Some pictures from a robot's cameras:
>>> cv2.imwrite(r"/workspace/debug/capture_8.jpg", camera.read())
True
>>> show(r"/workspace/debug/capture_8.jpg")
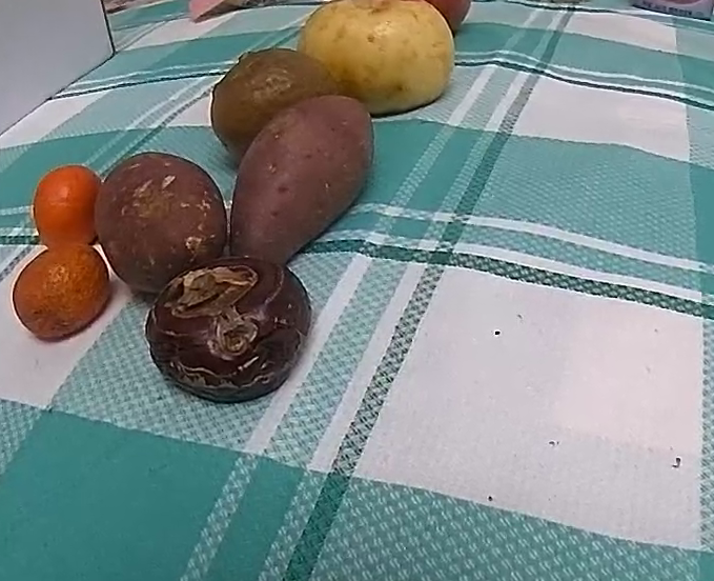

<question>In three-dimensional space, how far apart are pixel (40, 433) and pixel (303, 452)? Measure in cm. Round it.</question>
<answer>I'd say 8 cm.</answer>
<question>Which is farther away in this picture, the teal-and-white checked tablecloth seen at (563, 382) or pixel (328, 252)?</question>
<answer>Pixel (328, 252) is farther.</answer>
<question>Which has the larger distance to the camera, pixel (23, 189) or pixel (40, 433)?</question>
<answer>The more distant is pixel (23, 189).</answer>
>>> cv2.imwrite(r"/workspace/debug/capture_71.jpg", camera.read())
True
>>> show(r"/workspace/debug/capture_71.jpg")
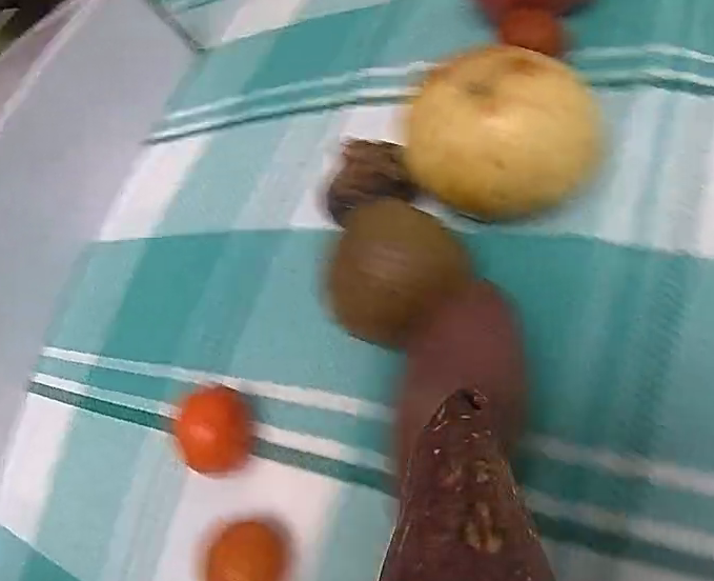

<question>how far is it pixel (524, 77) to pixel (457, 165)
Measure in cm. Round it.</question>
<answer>About 4 cm, straight-line.</answer>
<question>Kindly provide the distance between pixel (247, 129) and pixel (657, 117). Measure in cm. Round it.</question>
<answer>That's roughly 22 cm.</answer>
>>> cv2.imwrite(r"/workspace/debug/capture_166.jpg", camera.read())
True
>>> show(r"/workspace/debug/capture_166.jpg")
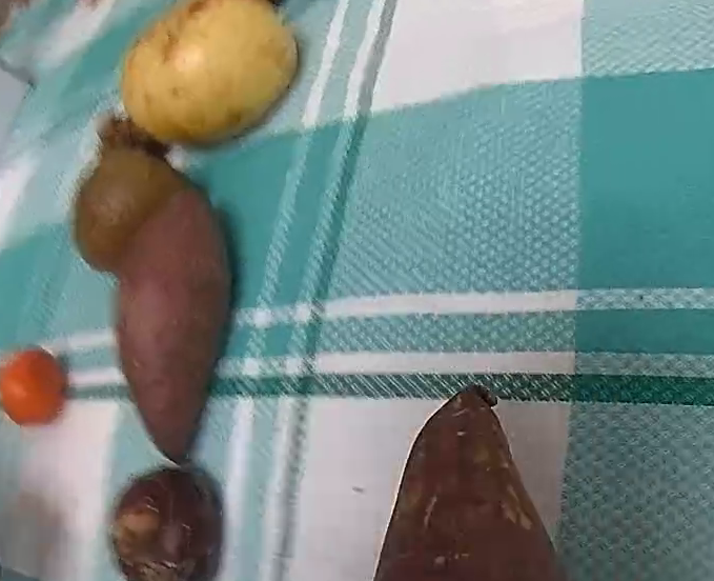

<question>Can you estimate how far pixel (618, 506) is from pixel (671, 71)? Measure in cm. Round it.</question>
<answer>The distance is about 12 cm.</answer>
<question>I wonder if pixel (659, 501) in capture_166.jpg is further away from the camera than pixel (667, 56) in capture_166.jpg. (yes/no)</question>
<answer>No</answer>
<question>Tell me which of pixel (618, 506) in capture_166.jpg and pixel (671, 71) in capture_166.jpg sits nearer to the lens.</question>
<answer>pixel (618, 506) in capture_166.jpg</answer>
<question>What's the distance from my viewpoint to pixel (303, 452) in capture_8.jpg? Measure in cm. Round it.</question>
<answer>Estimated at 14 cm.</answer>
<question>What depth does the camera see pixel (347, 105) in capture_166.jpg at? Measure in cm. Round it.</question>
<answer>23 cm, roughly.</answer>
